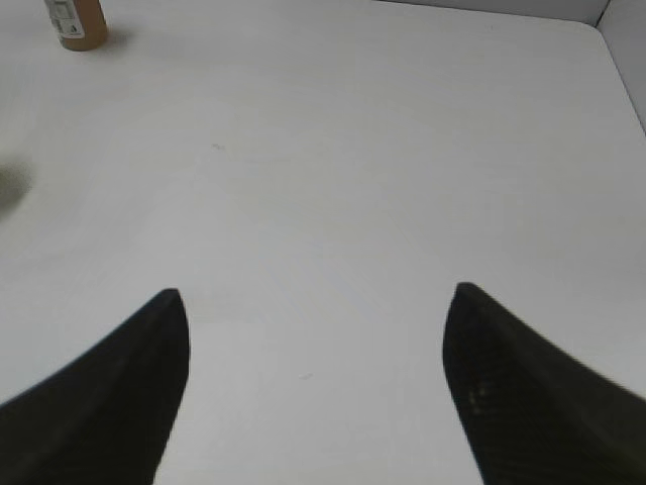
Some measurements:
- How distant is the spot at pixel x=419, y=260 from the spot at pixel x=236, y=124? In millimeters, please. No need to be exact.
- ~212 millimetres
- Estimate the camera's range to the spot at pixel x=428, y=204. In millimeters, please. No need to be exact.
- ~410 millimetres
- Given the spot at pixel x=61, y=452 and the spot at pixel x=236, y=124, return the one closer to the camera.
- the spot at pixel x=61, y=452
- Estimate depth: the spot at pixel x=176, y=101. In millimeters, please. No need to be exact.
- ~476 millimetres
- Quick check: how far is the spot at pixel x=61, y=452 from the spot at pixel x=250, y=420? In millimeters, please. No need to be exact.
- ~258 millimetres
- Please report the distance between the lens and the spot at pixel x=250, y=420. In millimeters, please. No need to be exact.
- ~302 millimetres
- From the camera's point of view, is the spot at pixel x=170, y=97 or the spot at pixel x=419, y=260 farther away?
- the spot at pixel x=170, y=97
- Estimate the true distance between the spot at pixel x=428, y=204 and the spot at pixel x=176, y=101. In millimeters, please. No need to be exact.
- ~258 millimetres
